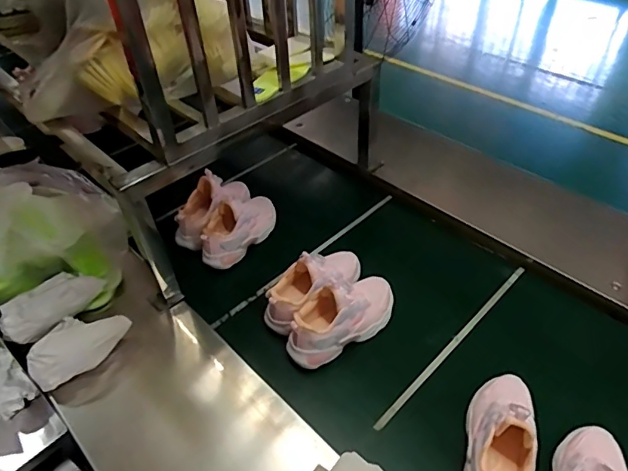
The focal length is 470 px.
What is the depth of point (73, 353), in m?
0.693
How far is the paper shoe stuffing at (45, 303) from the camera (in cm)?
75.5
